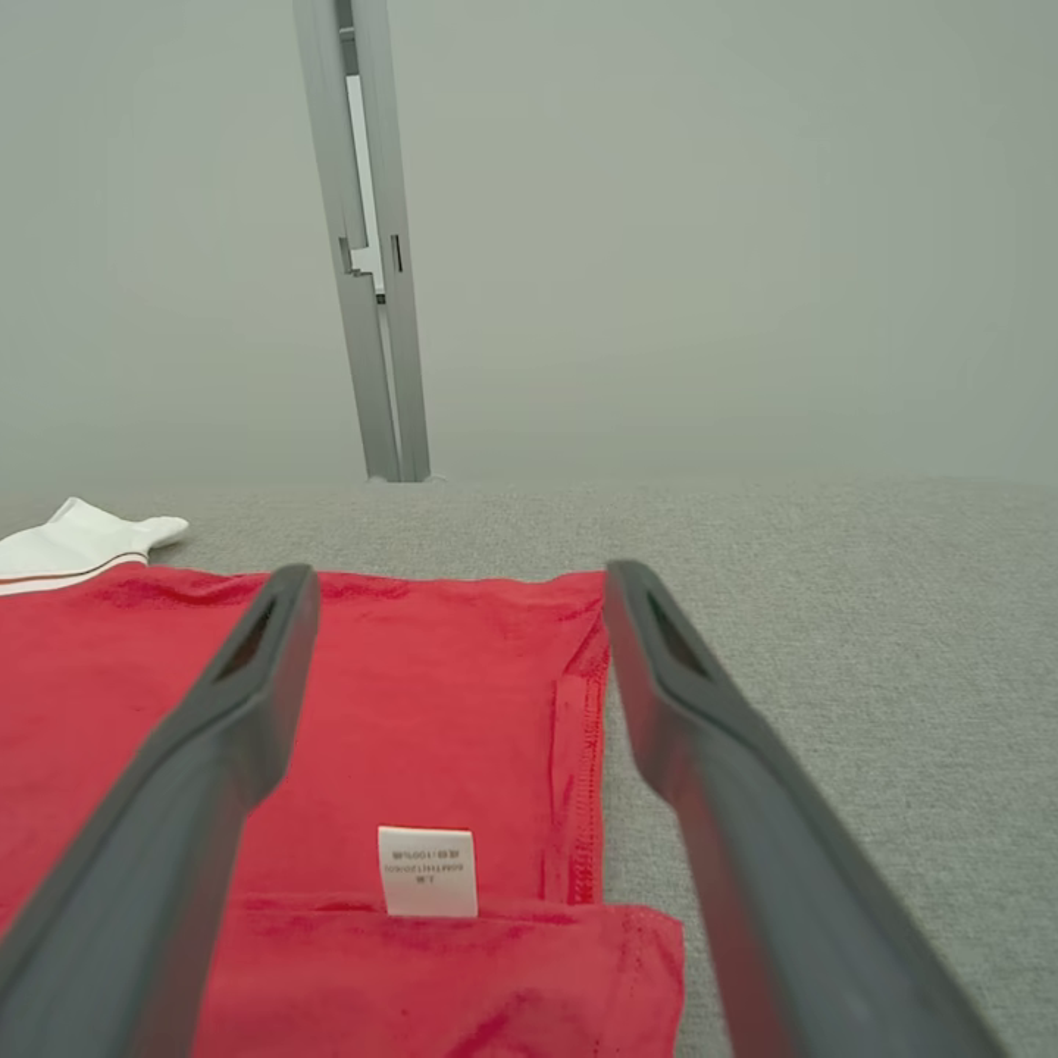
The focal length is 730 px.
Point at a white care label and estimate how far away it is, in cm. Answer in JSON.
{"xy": [425, 857], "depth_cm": 19.8}
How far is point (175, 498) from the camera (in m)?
0.52
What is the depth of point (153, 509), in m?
0.50
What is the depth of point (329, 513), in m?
0.47
